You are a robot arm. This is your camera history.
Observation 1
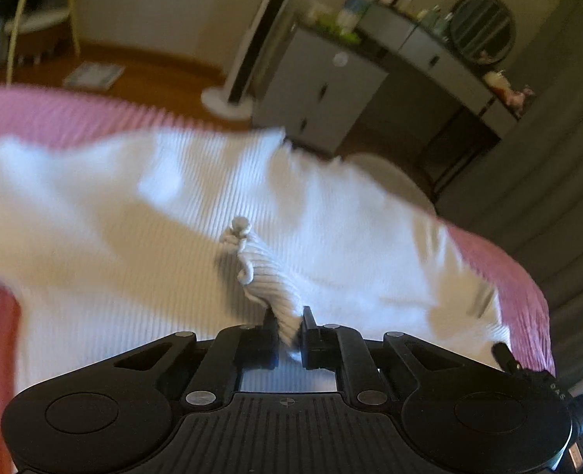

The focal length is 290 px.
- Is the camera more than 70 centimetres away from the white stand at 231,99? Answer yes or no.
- Yes
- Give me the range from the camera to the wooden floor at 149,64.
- 122.2 centimetres
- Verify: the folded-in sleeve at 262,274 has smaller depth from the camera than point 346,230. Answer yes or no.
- Yes
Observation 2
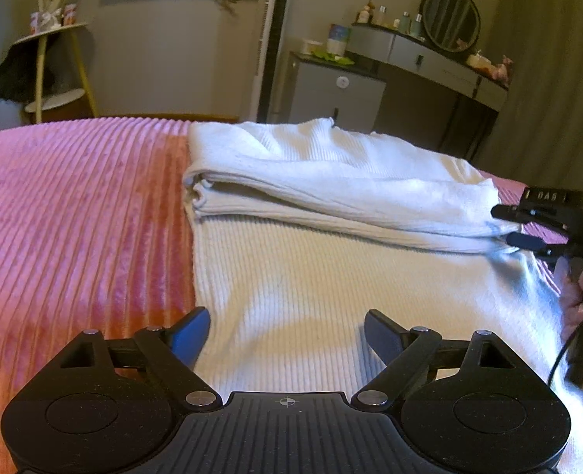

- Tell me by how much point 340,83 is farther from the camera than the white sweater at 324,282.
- 93.1 centimetres
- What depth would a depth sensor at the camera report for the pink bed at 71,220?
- 17.2 centimetres
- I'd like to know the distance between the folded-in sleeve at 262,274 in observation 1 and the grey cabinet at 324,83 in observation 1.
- 107.6 centimetres
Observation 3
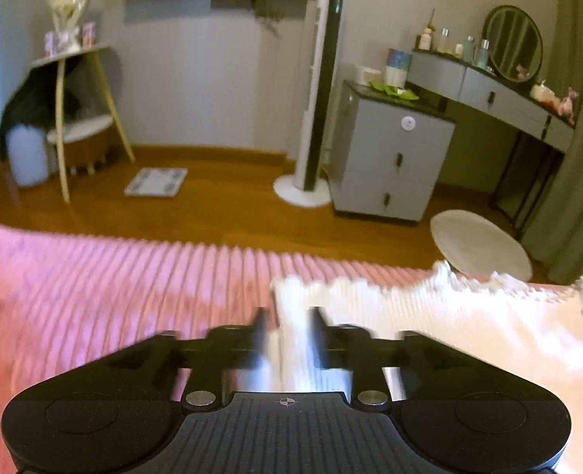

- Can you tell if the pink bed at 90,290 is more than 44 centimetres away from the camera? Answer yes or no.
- No
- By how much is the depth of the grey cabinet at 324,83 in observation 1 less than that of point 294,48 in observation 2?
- 25.8 centimetres
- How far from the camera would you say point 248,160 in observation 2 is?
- 21.4 centimetres
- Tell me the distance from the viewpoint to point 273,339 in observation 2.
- 13.3 centimetres
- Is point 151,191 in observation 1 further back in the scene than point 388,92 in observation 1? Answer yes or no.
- No
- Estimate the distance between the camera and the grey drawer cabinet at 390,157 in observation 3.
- 102.7 centimetres
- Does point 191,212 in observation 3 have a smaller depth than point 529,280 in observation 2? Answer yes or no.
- No
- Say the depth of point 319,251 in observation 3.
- 105.5 centimetres
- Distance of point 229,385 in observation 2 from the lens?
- 11.3 centimetres
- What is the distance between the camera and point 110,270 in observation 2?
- 15.2 centimetres
